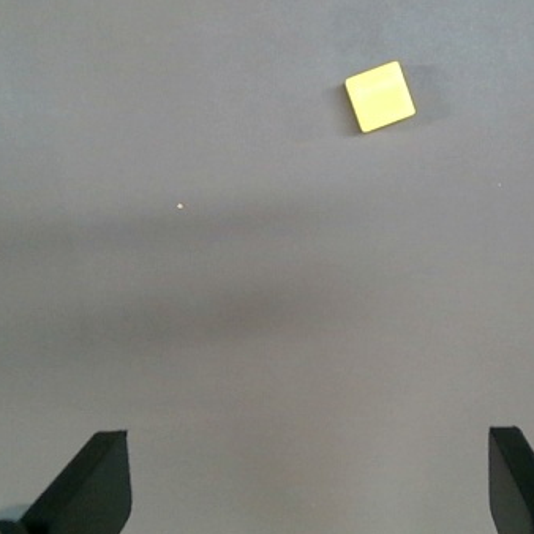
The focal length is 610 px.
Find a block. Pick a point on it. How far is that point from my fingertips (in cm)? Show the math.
Where the fingertips would meet: at (309, 439), depth ≈ 16.4 cm
Block: at (379, 92), depth ≈ 53.9 cm
Ahead = object depth - fingertip depth = 53.9 - 16.4 = 37.5 cm
Right of the fingertips ≈ 3.7 cm
Down from the fingertips ≈ -17.0 cm
Straight-line distance = sqrt(ahead^2 + right^2 + down^2) = sqrt(37.5^2 + 3.7^2 + (-17.0)^2) = 41.3 cm
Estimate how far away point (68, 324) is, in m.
0.613
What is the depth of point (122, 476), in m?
0.145
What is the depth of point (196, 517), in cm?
65.5
